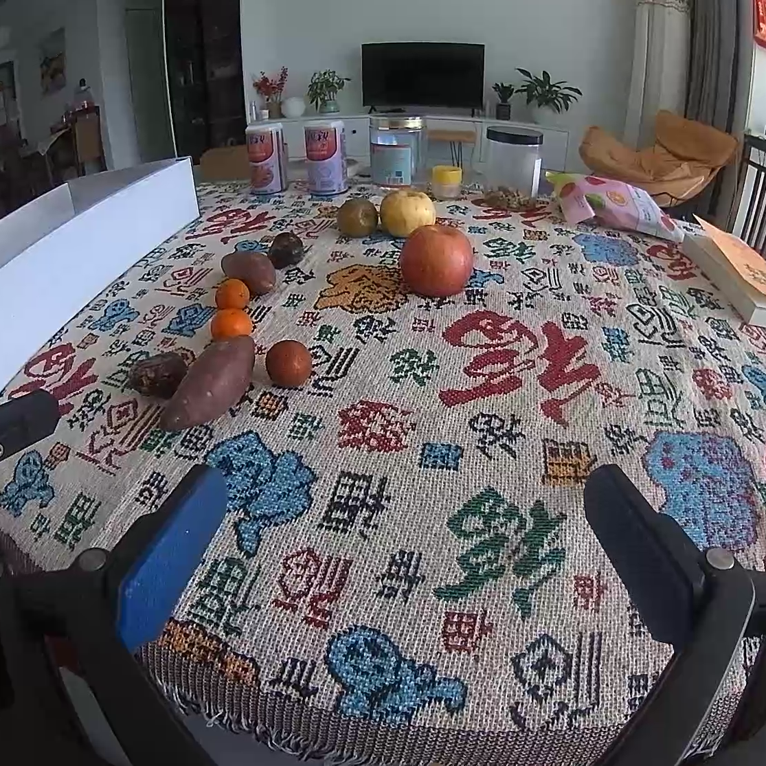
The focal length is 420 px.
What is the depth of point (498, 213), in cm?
56.1
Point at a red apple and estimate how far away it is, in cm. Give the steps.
Position in the image: (436, 255)
Endpoints: (436, 224), (436, 297)
Apparent size = 297 − 224 = 73 px
Actual size ≈ 6.2 cm
Distance = focal length × actual size / apparent size = 420 × 6.2 / 73 = 35.7 cm
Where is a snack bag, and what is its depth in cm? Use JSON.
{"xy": [620, 206], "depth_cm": 50.4}
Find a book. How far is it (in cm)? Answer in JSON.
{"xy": [757, 286], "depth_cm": 33.5}
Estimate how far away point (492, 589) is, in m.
0.165
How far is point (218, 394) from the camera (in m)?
0.237
